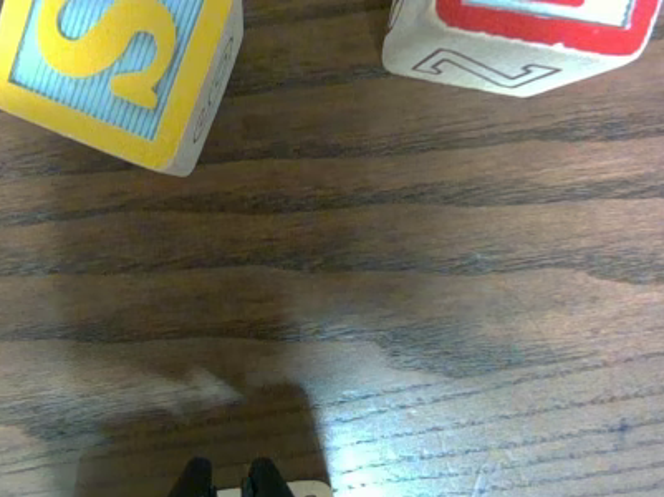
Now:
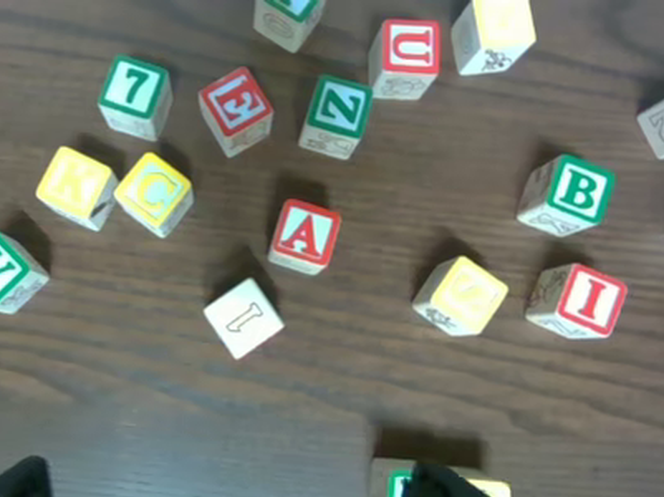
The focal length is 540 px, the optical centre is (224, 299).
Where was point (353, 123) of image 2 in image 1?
out of view
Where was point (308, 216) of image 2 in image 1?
out of view
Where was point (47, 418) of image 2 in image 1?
out of view
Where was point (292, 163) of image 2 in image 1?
out of view
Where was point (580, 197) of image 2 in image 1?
out of view
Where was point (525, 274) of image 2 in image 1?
out of view
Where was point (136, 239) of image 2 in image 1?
out of view
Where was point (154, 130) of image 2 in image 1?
out of view
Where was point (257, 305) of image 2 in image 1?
out of view
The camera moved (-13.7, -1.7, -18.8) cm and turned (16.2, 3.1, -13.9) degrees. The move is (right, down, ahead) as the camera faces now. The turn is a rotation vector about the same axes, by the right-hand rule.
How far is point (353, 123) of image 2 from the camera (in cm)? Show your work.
Same point in image 1: out of view, so can't triangulate
Depth by eye: about 27.8 cm
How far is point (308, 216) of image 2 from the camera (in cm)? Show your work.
Same point in image 1: out of view, so can't triangulate
Depth by eye: about 27.3 cm
